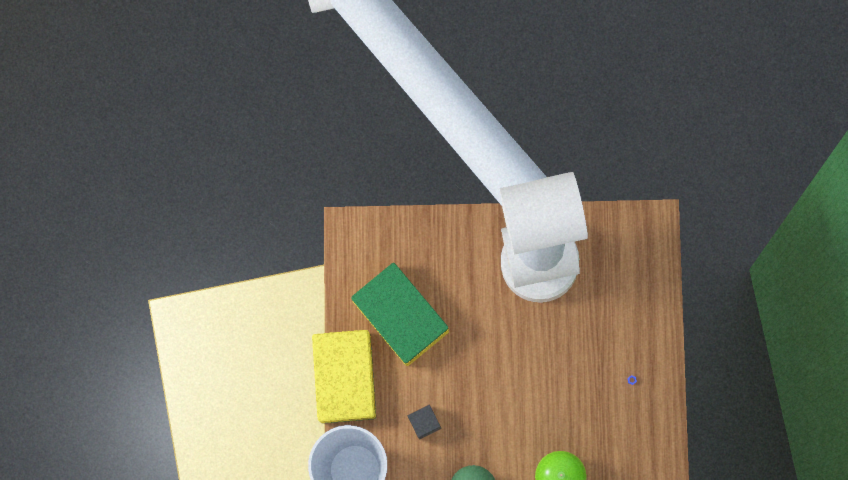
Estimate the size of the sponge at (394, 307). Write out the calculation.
Real span: about 10.7 cm
Endpoints: (372, 280), (429, 348)
Span in pixels = sqrt((429 - 372)^2 + (348 - 280)^2) = 89 px
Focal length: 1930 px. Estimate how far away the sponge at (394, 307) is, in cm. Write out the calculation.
Distance from the camera = focal length * real span / span in pixels = 1930 * 10.7 / 89 = 232.0 cm
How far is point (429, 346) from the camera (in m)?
2.309
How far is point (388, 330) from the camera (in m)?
2.298
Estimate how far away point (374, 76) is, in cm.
329.9
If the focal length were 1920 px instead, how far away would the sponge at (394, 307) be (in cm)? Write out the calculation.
Distance from the camera = focal length * real span / span in pixels = 1920 * 10.7 / 89 = 230.8 cm
